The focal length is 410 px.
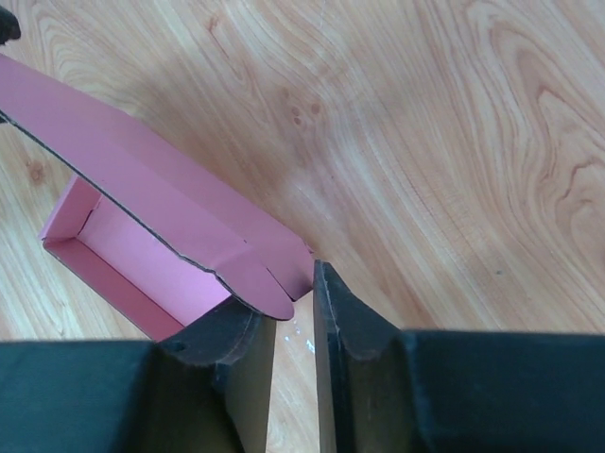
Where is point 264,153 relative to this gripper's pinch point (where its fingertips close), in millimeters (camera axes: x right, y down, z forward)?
(-12, -57, 70)

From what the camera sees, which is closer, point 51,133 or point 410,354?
point 410,354

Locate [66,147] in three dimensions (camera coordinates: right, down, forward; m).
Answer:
(-0.067, -0.022, 0.113)

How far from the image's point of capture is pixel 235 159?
222 millimetres

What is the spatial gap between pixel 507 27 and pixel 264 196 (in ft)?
0.480

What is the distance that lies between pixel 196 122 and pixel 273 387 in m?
0.152

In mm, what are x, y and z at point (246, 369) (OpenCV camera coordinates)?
(-10, 25, 72)

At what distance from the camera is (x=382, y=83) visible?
0.208m

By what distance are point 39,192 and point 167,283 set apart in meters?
0.103

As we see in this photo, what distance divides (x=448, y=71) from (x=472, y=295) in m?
0.112

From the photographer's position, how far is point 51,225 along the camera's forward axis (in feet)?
0.713

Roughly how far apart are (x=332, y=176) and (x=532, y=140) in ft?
0.319

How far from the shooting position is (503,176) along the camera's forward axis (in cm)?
19.7

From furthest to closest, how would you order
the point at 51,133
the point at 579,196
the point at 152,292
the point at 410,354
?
1. the point at 152,292
2. the point at 579,196
3. the point at 51,133
4. the point at 410,354

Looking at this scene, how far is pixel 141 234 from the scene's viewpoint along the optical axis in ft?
0.760

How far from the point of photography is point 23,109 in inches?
4.35

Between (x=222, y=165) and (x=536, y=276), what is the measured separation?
0.168 meters

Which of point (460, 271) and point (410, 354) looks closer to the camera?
point (410, 354)

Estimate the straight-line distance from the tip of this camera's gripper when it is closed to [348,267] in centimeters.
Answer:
6.9

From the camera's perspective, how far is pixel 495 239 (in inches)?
7.77

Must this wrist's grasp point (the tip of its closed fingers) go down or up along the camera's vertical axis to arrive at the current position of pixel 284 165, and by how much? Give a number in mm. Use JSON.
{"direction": "up", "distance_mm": 50}

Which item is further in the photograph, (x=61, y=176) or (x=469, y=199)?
(x=61, y=176)

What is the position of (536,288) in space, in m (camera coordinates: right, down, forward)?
(0.111, 0.029, 0.194)

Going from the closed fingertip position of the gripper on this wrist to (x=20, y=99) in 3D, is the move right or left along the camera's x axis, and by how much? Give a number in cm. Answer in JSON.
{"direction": "left", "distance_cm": 7.2}

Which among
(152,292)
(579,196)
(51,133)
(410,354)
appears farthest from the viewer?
(152,292)

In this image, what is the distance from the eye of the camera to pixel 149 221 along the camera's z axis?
0.109 metres

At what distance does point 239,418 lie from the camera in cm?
6.5
